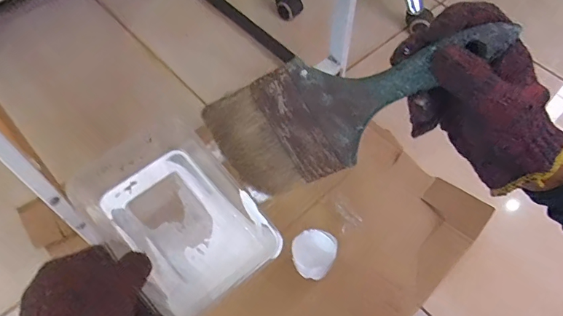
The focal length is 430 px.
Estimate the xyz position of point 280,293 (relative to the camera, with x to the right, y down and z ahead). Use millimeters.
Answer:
(0, 202, 639)

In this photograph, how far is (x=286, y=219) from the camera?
694 millimetres

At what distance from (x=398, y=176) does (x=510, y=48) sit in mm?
477

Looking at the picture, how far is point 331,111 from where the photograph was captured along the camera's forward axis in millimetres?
334

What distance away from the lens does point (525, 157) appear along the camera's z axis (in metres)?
0.289

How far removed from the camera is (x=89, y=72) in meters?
0.914

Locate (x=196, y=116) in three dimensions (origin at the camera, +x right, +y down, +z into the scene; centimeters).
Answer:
(-16.3, -7.9, 86.3)

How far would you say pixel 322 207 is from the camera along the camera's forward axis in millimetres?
712

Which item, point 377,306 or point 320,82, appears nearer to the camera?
point 320,82

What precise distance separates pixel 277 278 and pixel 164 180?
28.2cm

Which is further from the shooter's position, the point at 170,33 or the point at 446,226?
the point at 170,33

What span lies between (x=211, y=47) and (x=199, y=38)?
3.8 cm

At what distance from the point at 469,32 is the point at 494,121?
0.062 metres

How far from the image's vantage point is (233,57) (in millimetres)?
912

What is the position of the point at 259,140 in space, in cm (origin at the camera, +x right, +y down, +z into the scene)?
(-1.7, -1.4, 36.3)

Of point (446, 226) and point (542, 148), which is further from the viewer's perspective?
point (446, 226)

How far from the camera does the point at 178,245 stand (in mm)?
418

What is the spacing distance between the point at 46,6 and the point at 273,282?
79.1cm

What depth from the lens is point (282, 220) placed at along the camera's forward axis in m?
0.692

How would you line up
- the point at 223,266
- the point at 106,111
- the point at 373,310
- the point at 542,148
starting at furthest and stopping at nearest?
the point at 106,111, the point at 373,310, the point at 223,266, the point at 542,148

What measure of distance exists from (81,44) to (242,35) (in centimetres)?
33.8

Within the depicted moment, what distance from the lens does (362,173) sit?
74.1 centimetres

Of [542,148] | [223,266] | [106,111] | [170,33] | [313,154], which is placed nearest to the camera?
[542,148]
